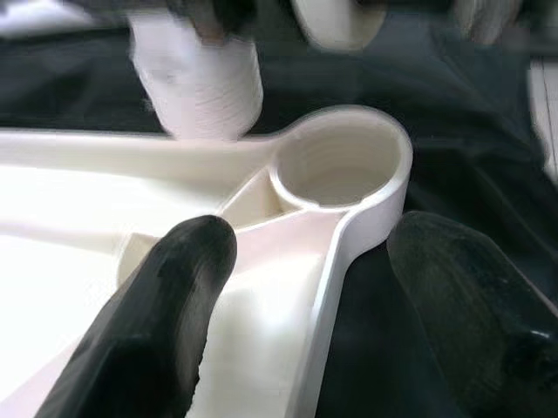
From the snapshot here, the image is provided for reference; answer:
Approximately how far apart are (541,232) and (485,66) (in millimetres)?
134

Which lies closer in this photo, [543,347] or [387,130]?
[543,347]

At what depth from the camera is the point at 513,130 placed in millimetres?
189

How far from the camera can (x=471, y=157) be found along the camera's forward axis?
0.18 m

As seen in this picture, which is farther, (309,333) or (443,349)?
(309,333)

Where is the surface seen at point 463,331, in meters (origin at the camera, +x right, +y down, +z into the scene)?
(0.034, 0.024, 0.066)

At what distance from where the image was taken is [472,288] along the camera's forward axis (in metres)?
0.06

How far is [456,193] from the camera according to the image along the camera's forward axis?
16.7cm

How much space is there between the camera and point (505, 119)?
0.640 ft

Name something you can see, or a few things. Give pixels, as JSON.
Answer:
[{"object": "empty corner socket", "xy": [340, 160]}]

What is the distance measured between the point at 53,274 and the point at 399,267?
0.602 feet

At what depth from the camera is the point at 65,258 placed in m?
0.19

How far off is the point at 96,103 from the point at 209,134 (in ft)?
0.65

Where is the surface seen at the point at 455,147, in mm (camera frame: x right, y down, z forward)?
(91, -31, 186)

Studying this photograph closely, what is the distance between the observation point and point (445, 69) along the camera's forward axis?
0.23 meters

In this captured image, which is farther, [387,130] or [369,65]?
[369,65]

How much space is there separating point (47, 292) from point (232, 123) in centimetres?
13.5

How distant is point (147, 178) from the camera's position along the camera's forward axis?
21.3cm
